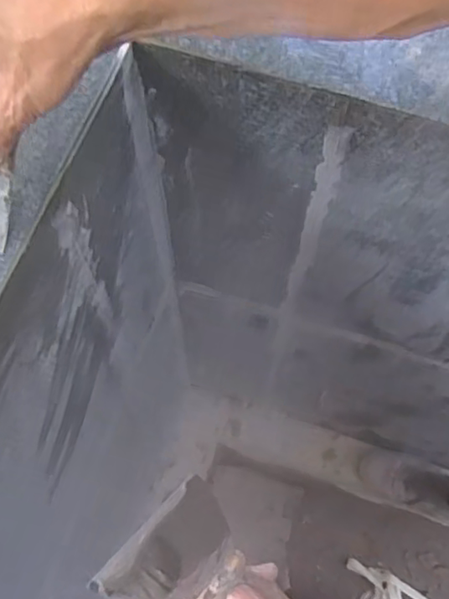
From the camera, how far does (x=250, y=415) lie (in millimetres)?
1354

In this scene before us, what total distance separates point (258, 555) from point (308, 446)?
0.943 ft

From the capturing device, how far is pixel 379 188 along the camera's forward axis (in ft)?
1.952

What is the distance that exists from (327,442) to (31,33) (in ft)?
4.014

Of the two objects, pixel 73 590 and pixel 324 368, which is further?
pixel 73 590

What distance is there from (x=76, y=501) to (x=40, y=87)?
0.941 meters

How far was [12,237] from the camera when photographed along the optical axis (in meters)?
0.449

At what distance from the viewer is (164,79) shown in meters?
0.563

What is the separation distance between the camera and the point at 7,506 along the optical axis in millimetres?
995

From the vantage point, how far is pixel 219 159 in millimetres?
638

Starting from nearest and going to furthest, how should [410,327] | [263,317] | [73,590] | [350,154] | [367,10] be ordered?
1. [367,10]
2. [350,154]
3. [410,327]
4. [263,317]
5. [73,590]

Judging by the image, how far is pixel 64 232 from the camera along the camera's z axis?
1.657 feet

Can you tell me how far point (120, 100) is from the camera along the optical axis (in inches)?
22.10

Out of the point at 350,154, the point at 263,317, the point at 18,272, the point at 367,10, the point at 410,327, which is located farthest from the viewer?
the point at 263,317

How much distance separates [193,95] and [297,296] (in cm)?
35.4

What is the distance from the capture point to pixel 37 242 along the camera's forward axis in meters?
0.457

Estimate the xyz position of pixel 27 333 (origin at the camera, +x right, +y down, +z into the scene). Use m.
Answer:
(-0.163, 0.029, 0.495)

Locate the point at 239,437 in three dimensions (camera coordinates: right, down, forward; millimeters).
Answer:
(38, 337, 1406)

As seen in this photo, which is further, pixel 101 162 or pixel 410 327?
pixel 410 327

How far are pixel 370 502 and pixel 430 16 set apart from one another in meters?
1.364

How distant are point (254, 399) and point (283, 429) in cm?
11.7

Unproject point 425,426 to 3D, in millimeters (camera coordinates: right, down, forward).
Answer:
(396, 251, 1130)

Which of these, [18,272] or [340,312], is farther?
[340,312]
